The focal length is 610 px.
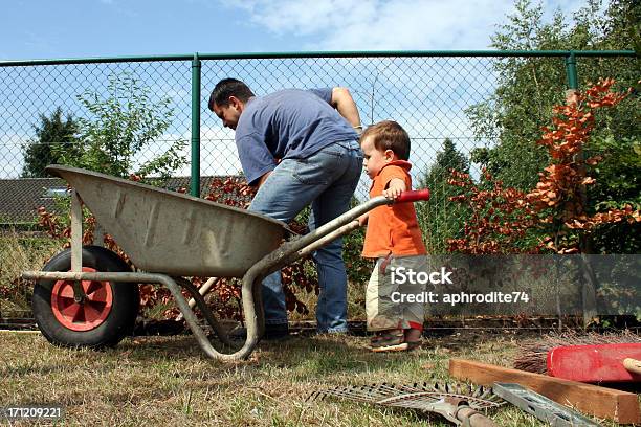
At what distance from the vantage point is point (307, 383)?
2102 mm

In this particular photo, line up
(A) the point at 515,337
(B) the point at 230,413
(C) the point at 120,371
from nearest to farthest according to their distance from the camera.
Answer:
1. (B) the point at 230,413
2. (C) the point at 120,371
3. (A) the point at 515,337

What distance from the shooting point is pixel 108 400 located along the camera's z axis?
1.86 metres

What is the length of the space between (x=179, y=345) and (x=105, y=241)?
1058mm

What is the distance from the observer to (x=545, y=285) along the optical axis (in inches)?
152

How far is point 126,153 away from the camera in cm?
413

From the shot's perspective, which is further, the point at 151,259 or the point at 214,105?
the point at 214,105

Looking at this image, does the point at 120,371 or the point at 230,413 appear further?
the point at 120,371

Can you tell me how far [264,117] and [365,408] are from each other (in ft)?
5.51

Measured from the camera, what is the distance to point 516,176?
434cm

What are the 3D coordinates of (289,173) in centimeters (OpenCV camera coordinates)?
(-15, -19, 289)

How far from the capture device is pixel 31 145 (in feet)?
15.6

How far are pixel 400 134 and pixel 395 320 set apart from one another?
3.21 ft

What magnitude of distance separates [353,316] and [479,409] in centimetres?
266

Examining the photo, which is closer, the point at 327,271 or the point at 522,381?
the point at 522,381

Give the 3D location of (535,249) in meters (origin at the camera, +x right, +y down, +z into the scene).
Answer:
(1.37, 0.23, 3.84)

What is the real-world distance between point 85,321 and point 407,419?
183cm

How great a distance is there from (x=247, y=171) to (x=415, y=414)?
1.66m

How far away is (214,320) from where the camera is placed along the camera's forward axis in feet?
9.64

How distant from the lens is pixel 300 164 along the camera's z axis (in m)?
2.91

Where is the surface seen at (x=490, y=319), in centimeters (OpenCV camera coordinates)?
(115, 72, 407)

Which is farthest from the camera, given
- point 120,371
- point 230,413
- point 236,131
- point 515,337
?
point 515,337

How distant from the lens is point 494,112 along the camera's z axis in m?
6.69
